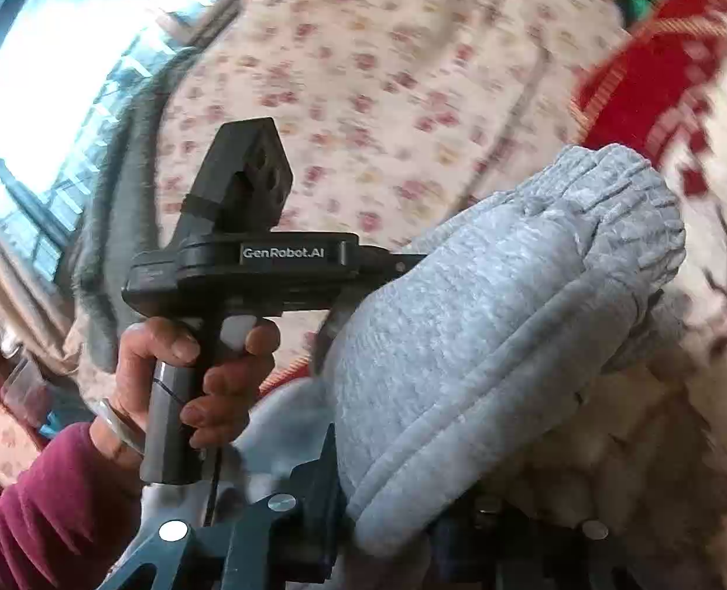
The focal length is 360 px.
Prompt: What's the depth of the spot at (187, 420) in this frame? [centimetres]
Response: approx. 16.1 centimetres

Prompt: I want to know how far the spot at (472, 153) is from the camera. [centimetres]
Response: approx. 36.5 centimetres

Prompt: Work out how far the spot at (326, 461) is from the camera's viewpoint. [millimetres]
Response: approx. 95 millimetres

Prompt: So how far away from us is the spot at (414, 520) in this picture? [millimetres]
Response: approx. 72 millimetres

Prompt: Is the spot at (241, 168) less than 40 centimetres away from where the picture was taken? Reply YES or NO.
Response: YES

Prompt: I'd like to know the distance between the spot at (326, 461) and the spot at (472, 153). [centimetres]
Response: approx. 36.4 centimetres

